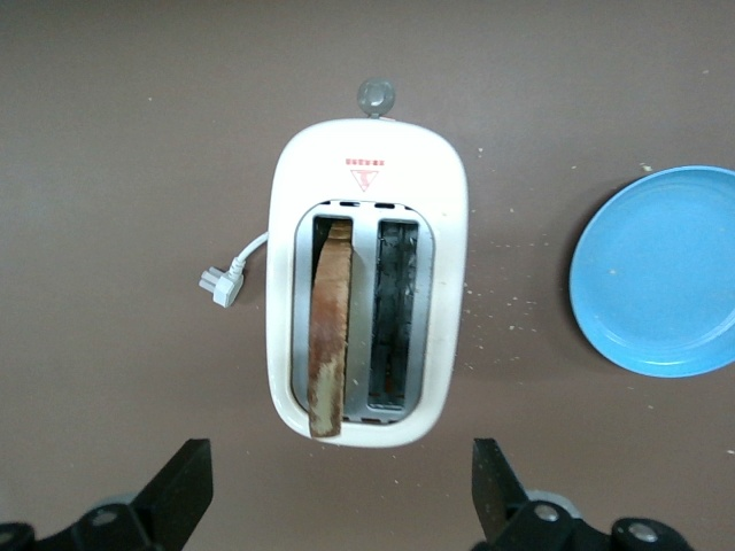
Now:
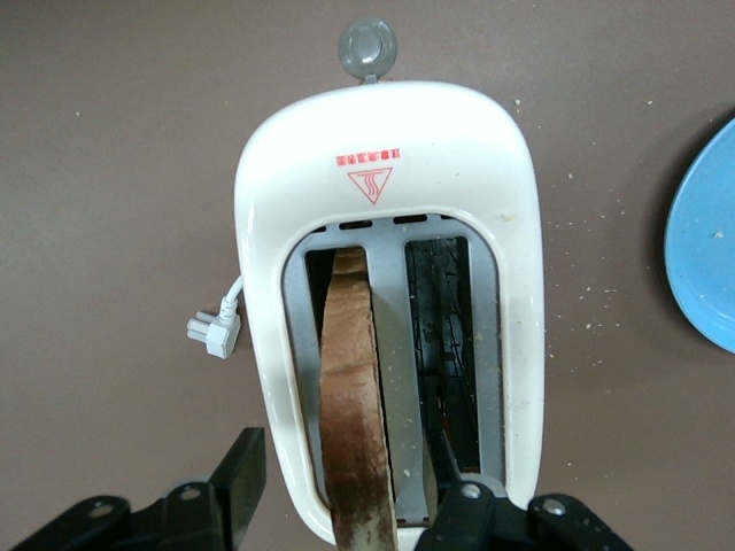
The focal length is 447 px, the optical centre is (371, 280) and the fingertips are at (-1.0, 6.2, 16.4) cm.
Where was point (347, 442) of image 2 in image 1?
[326, 314]
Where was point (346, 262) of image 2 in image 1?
[338, 232]
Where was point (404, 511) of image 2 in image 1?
[349, 411]
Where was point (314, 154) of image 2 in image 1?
[331, 154]
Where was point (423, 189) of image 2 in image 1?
[395, 188]
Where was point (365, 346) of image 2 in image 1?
[344, 271]
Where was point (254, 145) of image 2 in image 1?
[293, 143]
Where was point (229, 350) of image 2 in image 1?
[229, 301]
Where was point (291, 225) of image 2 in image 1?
[308, 196]
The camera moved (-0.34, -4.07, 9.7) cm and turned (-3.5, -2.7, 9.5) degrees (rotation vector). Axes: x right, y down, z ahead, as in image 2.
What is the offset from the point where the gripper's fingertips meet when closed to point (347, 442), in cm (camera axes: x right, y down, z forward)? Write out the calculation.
Match in image 1: (326, 314)
Lens distortion: small
Corrected for the turn = (326, 314) rotated by (3.5, 2.7, -9.5) degrees = (351, 292)
Disparity in y = 292 - 442 = -150 px
Pixels from centre = 292 - 280 = 12 px
Depth = (focal length × move down - pixels from centre × move ahead) / disparity = (447 × (-4.07) - 12 × 9.7) / (-150) = (-1819.29 - 116.4) / (-150) = -1935.69 / (-150) = 12.9 cm
Right of the camera = (x - centre x) × depth / focal length = (347 - 371) × 12.9 / 447 = -0.7 cm
Down from the camera = (y - centre y) × depth / focal length = (442 - 280) × 12.9 / 447 = 4.7 cm
Offset = (right, down, depth) - fingertips = (-0.7, 4.7, 12.9) - (-1.0, 6.2, 16.4) = (0.3, -1.5, -3.5) cm
Would closing now pinch that exact spot? no
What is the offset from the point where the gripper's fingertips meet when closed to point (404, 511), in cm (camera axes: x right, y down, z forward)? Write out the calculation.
Match in image 1: (349, 411)
Lens distortion: small
Corrected for the turn = (349, 411) rotated by (3.5, 2.7, -9.5) degrees = (390, 382)
Disparity in y = 382 - 511 = -129 px
Pixels from centre = 382 - 280 = 102 px
Depth = (focal length × move down - pixels from centre × move ahead) / disparity = (447 × (-4.07) - 102 × 9.7) / (-129) = (-1819.29 - 989.4) / (-129) = -2808.69 / (-129) = 21.8 cm
Right of the camera = (x - centre x) × depth / focal length = (404 - 371) × 21.8 / 447 = 1.6 cm
Down from the camera = (y - centre y) × depth / focal length = (511 - 280) × 21.8 / 447 = 11.3 cm
Offset = (right, down, depth) - fingertips = (1.6, 11.3, 21.8) - (-1.0, 6.2, 16.4) = (2.6, 5.1, 5.4) cm
Would closing now pinch that exact spot? no
